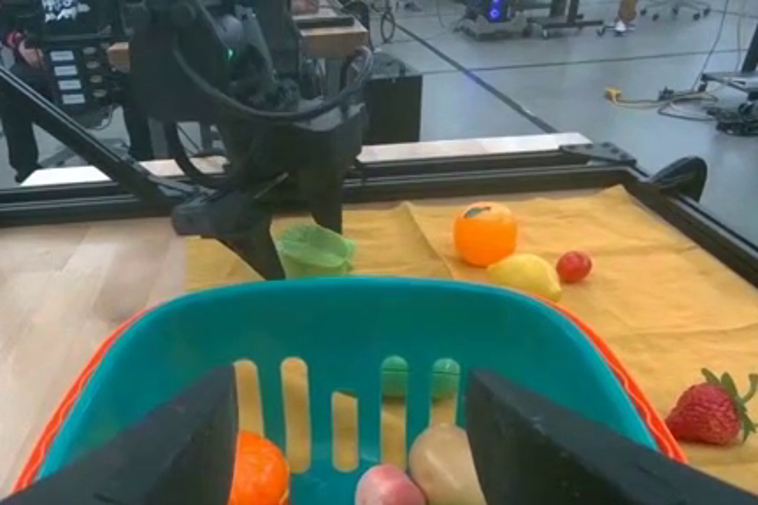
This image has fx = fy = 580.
To reach the strawberry near column 709, row 419, how far do I go left or right, up or down, forward or back? [inches] Roughly is fine. Reply in plain English.
Answer: About 8 inches to the right, 4 inches down and 7 inches forward.
What is the projected distance from the fingertips to the basket near column 343, row 323 along the approach direction? [inches] Roughly is fine. Tell me briefly.
Answer: 7 inches along the approach axis.
For the fingertips, which is closer: the small red round fruit near column 572, row 265 or the yellow fruit near column 522, row 272? Tell me briefly.
Answer: Should be the yellow fruit.
